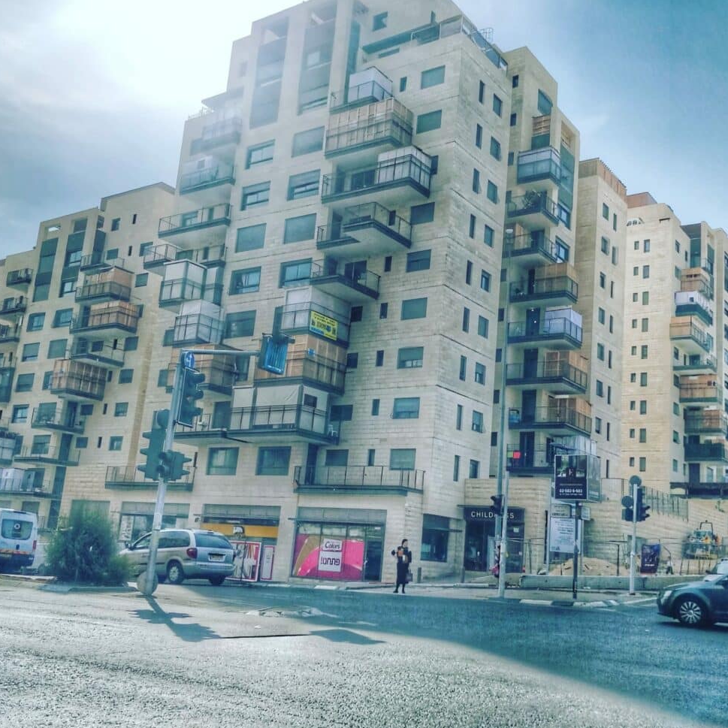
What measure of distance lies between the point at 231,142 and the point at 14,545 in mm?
29692

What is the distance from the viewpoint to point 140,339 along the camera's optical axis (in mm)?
52389

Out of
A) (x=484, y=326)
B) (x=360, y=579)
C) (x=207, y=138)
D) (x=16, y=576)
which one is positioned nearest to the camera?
(x=16, y=576)

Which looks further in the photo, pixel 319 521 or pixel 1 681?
pixel 319 521

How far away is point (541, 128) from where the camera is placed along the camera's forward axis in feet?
157

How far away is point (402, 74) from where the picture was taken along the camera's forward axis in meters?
43.8

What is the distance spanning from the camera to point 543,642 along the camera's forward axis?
11.1 meters

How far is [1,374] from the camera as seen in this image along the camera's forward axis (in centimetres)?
6082

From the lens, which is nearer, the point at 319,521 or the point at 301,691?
the point at 301,691

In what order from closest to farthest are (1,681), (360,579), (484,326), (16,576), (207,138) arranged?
(1,681), (16,576), (360,579), (484,326), (207,138)

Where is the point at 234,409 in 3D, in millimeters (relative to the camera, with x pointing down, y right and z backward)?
(2347, -6656, -41298)

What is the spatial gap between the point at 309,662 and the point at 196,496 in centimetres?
3702

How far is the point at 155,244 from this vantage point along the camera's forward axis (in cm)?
5386

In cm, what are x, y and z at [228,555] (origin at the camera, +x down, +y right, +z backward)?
(579, -409, -2434)

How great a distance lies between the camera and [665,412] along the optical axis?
6108cm

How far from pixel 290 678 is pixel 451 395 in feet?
106

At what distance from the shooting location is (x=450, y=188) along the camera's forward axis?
40180mm

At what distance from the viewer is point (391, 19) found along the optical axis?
46756mm

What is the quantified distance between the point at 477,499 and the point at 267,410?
36.1ft

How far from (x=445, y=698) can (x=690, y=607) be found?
10.4m

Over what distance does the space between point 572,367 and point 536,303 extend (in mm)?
4307

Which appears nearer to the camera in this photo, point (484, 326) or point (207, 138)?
point (484, 326)

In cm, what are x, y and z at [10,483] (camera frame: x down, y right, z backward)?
(807, -2391, -5431)
